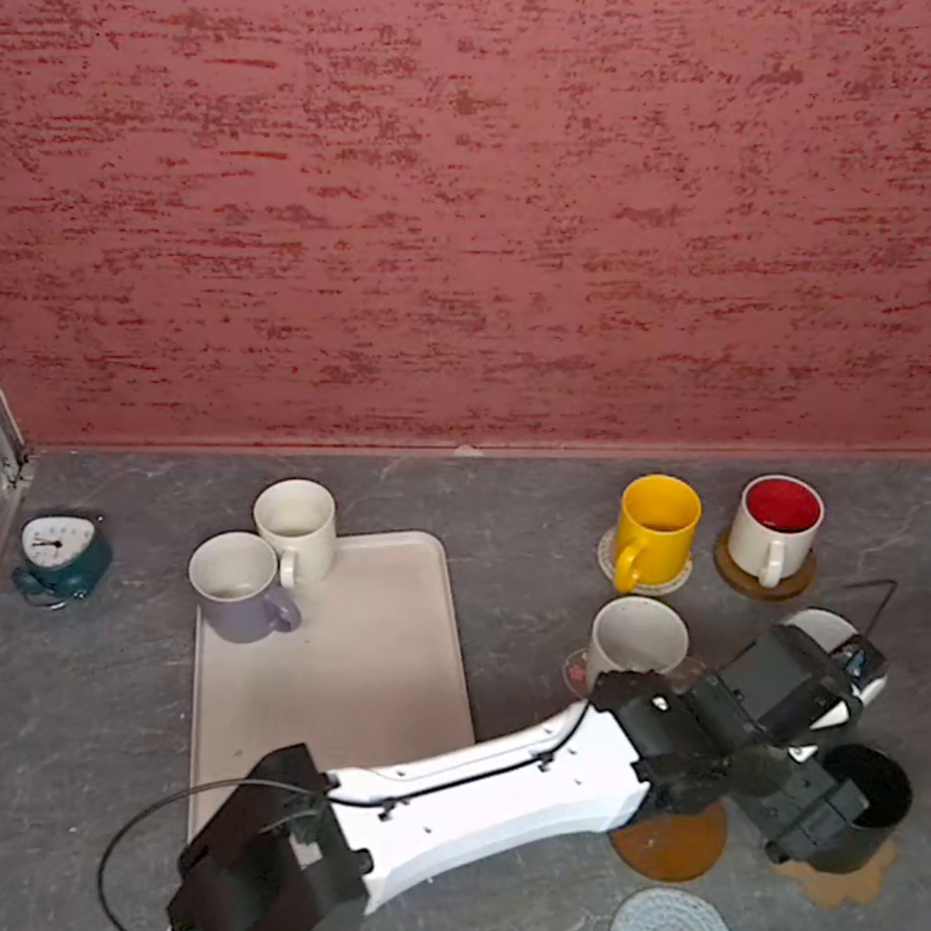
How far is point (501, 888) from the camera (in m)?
0.90
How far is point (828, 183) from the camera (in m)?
0.98
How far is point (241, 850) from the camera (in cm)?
51.4
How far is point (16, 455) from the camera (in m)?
1.26
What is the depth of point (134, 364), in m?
1.17
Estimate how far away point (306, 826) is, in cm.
54.1
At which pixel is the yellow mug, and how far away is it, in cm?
(659, 515), 108.2 cm
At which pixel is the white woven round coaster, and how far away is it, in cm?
(607, 545), 113.5 cm
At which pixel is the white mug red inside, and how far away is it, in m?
(773, 536), 1.051 m
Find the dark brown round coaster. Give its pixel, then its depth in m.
(723, 562), 1.126 m
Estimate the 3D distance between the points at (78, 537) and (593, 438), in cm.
61.5
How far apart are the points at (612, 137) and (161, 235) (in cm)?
46.1
